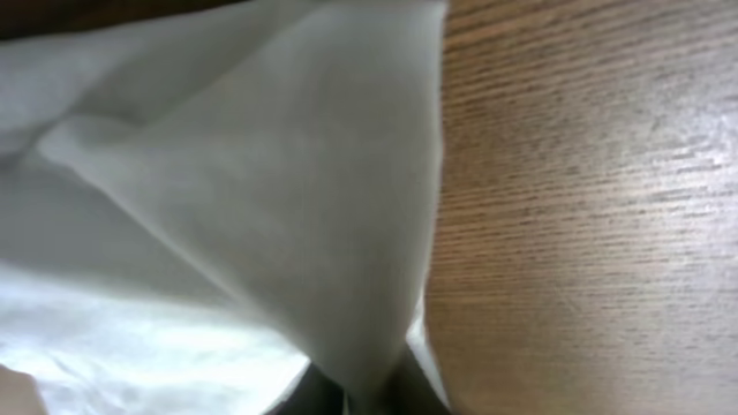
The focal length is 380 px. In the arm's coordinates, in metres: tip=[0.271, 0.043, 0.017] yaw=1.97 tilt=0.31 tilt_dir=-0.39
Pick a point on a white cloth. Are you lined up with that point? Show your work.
White cloth: pixel (221, 133)
Where the gripper would land: (383, 272)
Error right in the picture ~ -0.043 m
Error up in the picture ~ 0.043 m
Picture right, in the arm's axes = (cos(yaw), sin(yaw)) = (cos(1.97), sin(1.97)) = (-0.389, 0.921)
Picture up, in the arm's axes = (-sin(yaw), cos(yaw)) = (-0.921, -0.389)
Move = error right * picture right + error up * picture up = -0.043 * (-0.389, 0.921) + 0.043 * (-0.921, -0.389) = (-0.023, -0.056) m
New position = tip + move = (0.271, 0.043) + (-0.023, -0.056) = (0.248, -0.013) m
Distance to move = sqrt((-0.023)**2 + (-0.056)**2) = 0.061 m
Lined up (within 0.02 m)? 0.061 >= 0.02, so no
